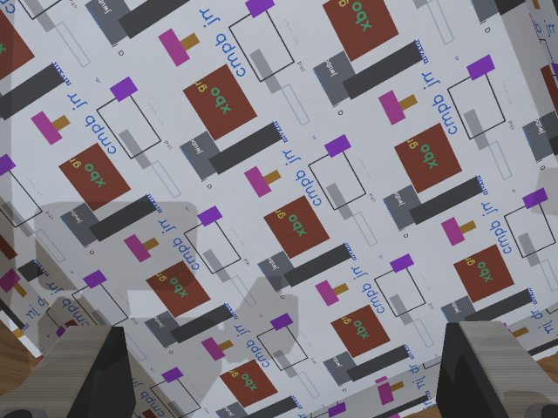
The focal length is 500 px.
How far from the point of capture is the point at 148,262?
25.4 cm

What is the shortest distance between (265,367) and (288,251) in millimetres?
73

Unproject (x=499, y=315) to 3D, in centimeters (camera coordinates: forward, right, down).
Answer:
(26.5, 11.7, 5.7)

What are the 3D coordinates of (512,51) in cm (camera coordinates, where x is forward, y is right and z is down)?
(21.6, 10.1, -6.8)

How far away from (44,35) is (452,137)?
186mm

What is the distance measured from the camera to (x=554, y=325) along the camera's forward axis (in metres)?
0.252

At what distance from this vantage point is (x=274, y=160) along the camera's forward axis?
23.4 centimetres

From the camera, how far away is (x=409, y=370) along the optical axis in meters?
0.277

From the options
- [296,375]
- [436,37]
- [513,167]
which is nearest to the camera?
[436,37]

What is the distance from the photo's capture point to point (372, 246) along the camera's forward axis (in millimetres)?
250

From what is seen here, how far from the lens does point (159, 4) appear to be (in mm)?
209

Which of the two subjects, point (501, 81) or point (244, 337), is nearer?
point (501, 81)

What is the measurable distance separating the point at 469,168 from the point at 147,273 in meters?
0.167

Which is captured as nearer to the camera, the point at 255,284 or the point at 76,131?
the point at 76,131

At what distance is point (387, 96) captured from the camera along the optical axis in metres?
0.223

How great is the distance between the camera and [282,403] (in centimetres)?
28.7

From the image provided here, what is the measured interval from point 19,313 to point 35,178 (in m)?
0.067
